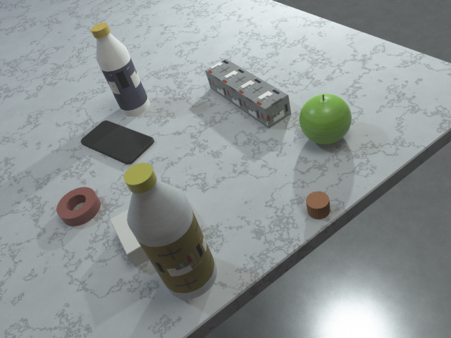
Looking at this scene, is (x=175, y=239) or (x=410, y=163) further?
(x=410, y=163)

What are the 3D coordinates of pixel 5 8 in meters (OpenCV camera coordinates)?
(-0.742, -0.540, 1.464)

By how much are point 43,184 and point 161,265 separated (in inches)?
14.76

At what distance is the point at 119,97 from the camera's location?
812 millimetres

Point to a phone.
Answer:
(118, 141)

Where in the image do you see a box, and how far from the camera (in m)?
(249, 93), 0.736 m

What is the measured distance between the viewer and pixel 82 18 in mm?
1248

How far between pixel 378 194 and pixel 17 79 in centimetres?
89.6

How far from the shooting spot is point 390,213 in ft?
5.446

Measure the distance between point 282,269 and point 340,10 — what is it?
2646 millimetres

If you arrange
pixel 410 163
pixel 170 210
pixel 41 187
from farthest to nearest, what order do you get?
pixel 41 187
pixel 410 163
pixel 170 210

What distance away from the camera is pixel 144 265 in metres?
0.585

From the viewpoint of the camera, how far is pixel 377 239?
1.596 metres

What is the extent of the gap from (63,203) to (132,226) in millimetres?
277

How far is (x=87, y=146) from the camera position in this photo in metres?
0.799

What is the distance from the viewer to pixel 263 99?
28.15 inches

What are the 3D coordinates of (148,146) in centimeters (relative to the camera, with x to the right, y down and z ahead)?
(-13.4, -4.0, 75.7)

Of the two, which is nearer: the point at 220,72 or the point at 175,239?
the point at 175,239

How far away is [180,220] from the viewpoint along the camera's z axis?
0.448m
